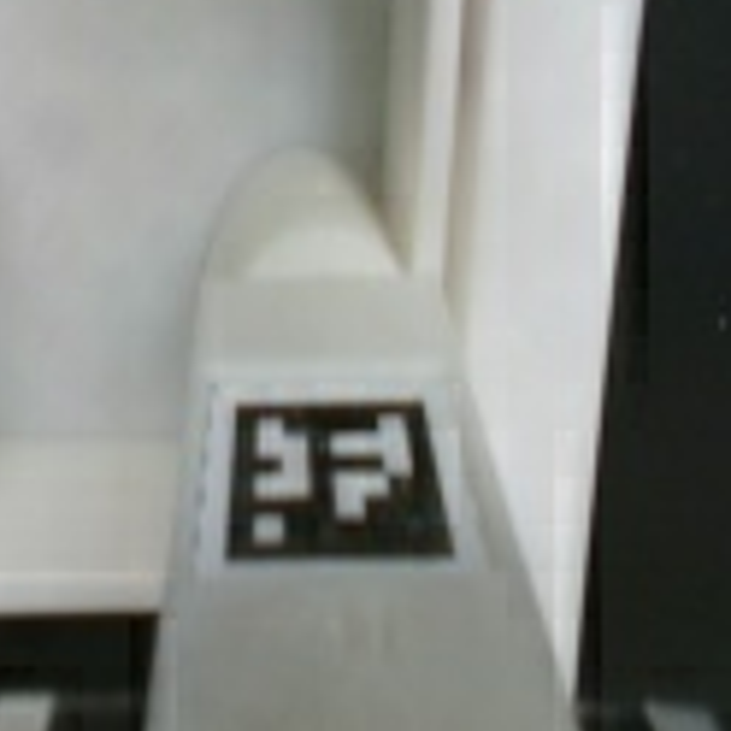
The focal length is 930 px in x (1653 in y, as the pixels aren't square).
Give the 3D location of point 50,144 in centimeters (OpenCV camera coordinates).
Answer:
(-4.9, -1.9, 14.1)

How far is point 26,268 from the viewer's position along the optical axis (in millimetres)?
144

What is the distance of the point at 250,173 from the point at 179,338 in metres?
0.02

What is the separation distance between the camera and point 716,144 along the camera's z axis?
0.16m

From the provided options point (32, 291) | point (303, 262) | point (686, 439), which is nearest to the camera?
point (303, 262)

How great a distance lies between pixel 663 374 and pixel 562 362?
46 mm

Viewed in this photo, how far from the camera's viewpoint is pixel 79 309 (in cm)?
14.7

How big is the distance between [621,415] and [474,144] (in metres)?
0.06

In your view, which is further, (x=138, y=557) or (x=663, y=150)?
(x=663, y=150)

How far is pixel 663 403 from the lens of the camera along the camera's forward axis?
0.17 metres

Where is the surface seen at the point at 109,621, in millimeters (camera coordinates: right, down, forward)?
(-45, 25, 161)

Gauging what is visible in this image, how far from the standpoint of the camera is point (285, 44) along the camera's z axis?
145 millimetres

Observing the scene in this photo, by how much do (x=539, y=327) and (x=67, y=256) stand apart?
0.07m

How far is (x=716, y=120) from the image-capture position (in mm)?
163

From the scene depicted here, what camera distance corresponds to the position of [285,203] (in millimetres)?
135

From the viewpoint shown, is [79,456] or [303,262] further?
[79,456]

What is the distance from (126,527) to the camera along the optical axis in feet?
0.45

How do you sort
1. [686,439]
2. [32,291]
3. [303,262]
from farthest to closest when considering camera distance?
[686,439]
[32,291]
[303,262]

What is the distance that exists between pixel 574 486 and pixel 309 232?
0.144 ft

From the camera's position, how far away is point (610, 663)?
0.18 metres

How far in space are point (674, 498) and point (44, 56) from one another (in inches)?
4.68

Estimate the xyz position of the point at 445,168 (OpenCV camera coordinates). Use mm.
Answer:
(11, -15, 126)

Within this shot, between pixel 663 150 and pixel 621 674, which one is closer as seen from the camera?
pixel 663 150
